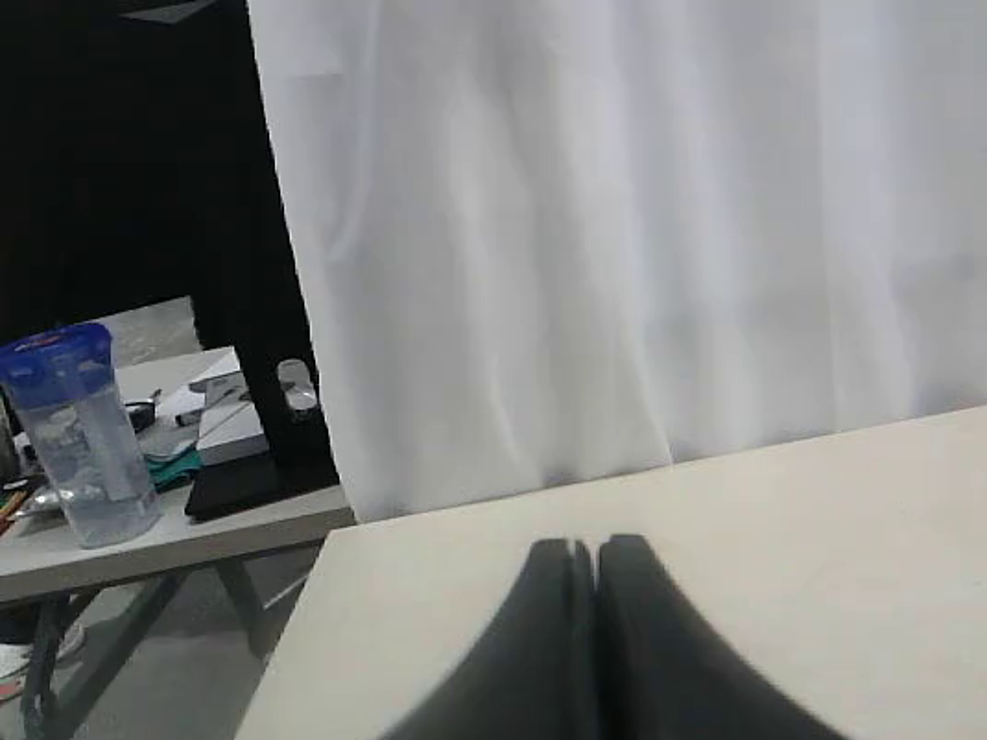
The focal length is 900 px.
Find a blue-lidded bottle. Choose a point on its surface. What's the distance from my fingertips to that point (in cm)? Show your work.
Where the fingertips would meet: at (599, 643), depth ≈ 12.0 cm
Blue-lidded bottle: at (56, 373), depth ≈ 83.6 cm
Forward = object depth - fingertip depth = 83.6 - 12.0 = 71.6 cm
Right of the fingertips ≈ -48.5 cm
Down from the fingertips ≈ -5.8 cm
Total distance = √(forward² + right² + down²) = √(71.6² + (-48.5)² + (-5.8)²) = 86.7 cm
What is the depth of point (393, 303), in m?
0.652
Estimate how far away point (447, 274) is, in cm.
63.8
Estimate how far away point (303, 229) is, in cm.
63.9
